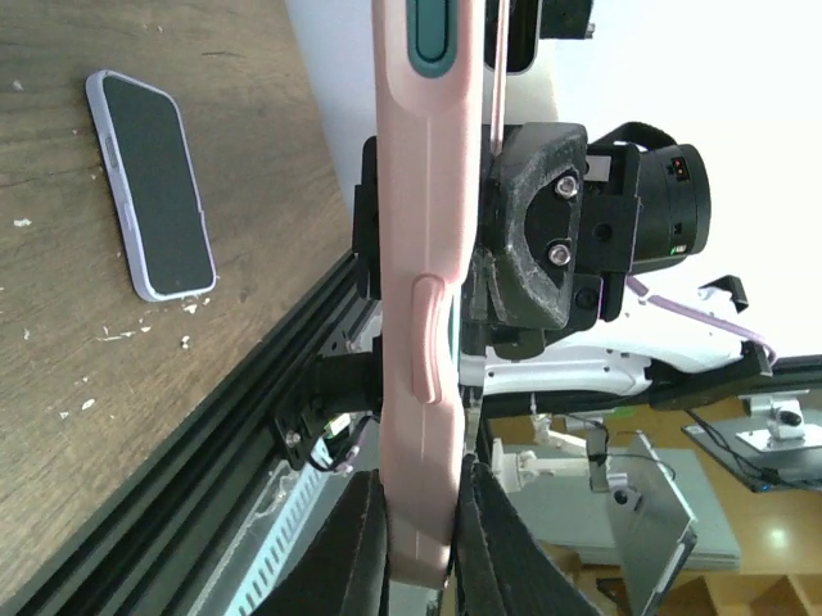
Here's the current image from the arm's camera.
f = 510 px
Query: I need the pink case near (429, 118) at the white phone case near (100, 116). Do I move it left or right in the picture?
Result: left
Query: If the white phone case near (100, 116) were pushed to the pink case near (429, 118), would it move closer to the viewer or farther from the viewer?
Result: closer
